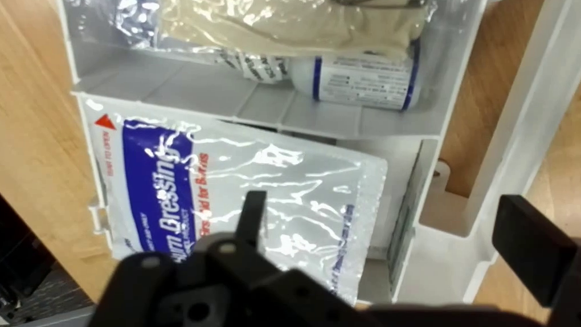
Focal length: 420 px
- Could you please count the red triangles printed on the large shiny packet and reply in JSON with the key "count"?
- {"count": 1}
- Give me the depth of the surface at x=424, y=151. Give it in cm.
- 19.1 cm
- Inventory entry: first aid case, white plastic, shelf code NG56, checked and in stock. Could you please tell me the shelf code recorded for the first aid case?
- The shelf code recorded for the first aid case is NG56.
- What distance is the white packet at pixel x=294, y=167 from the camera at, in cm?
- 18.3 cm
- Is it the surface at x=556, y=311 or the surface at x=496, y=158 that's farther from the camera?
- the surface at x=496, y=158
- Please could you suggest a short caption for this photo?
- A robot gripper hovers over an open white case of packaged medical supplies.
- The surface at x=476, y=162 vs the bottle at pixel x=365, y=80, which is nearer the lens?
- the bottle at pixel x=365, y=80
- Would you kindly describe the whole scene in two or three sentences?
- An open white plastic case sits on a wooden surface, holding a large shiny packet with blue and red printing, a white container with a blue-edged label, and some items in clear and beige wrapping. Dark, out-of-focus gripper parts appear along the bottom and right of the view.
